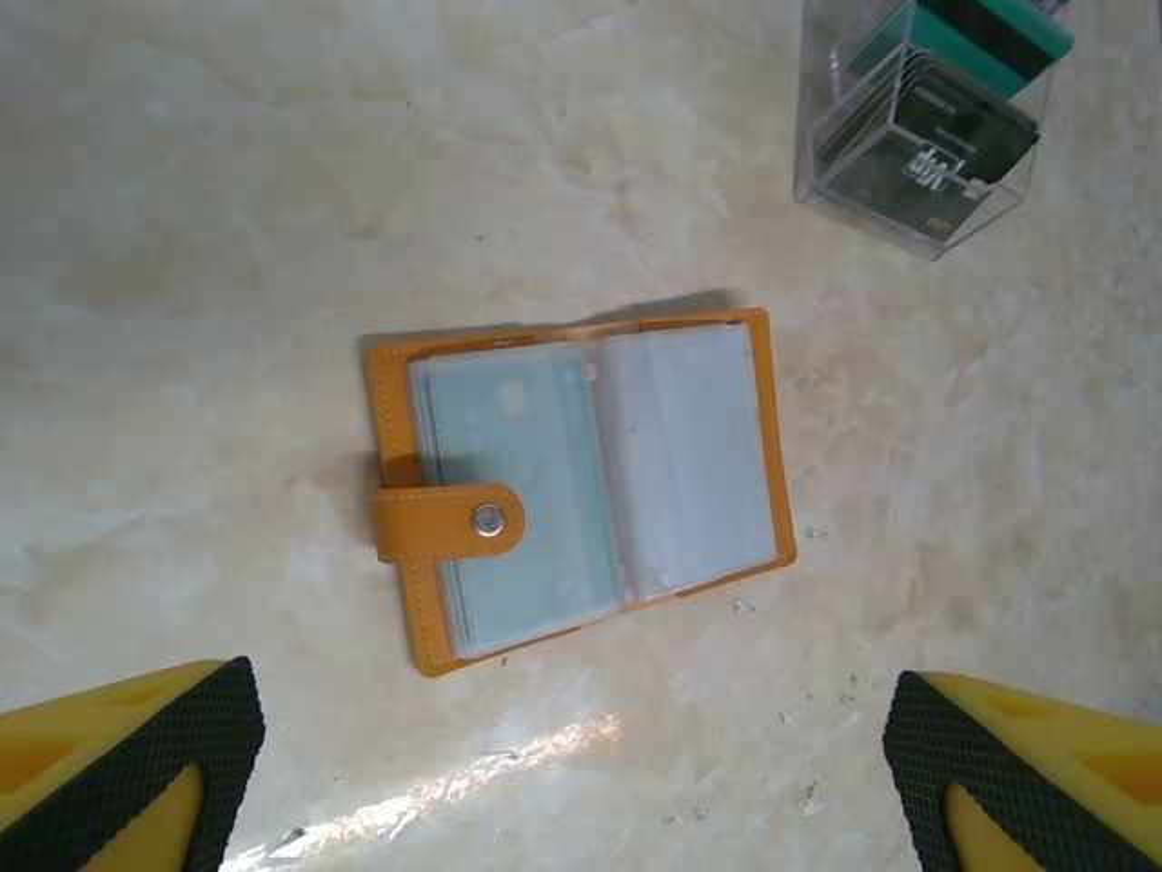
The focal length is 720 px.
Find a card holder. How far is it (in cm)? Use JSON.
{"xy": [620, 444], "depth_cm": 25.0}
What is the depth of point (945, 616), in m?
0.360
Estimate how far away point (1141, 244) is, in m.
0.494
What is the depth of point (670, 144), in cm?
28.3
